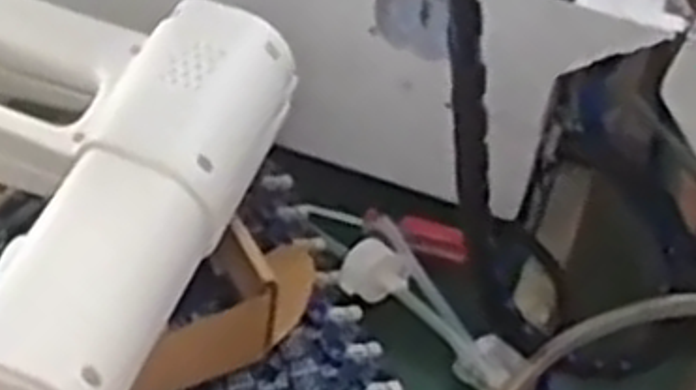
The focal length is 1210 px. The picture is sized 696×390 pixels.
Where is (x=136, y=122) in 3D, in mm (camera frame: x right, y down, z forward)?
(-88, -30, 496)

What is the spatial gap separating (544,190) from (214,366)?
20.9 cm

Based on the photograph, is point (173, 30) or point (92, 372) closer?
point (92, 372)

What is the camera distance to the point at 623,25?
1.777 feet

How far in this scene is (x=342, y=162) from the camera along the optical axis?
0.64m

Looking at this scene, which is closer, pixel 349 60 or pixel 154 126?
pixel 154 126

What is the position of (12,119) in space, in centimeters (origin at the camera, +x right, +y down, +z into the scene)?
(-14.5, -3.2, 51.3)

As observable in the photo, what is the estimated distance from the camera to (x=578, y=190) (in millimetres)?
644

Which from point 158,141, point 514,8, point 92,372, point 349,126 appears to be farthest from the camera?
point 349,126

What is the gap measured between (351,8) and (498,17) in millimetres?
70

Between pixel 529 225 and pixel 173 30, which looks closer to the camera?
pixel 173 30

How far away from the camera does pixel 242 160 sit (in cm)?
51.4

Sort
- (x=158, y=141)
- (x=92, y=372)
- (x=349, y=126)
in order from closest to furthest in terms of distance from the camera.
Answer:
(x=92, y=372) → (x=158, y=141) → (x=349, y=126)

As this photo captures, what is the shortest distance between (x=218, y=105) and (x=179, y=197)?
49 millimetres

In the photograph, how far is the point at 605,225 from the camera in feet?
2.53

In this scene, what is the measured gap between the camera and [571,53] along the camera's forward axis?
0.56 metres

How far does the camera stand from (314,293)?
1.942 feet

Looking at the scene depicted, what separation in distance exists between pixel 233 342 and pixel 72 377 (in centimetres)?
11.6

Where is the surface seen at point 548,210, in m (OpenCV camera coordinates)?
(0.102, 0.008, 0.645)

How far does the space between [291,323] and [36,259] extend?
15.8cm

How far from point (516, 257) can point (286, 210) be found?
121 mm

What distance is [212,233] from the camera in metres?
0.50

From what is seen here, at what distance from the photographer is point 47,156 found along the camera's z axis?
515mm
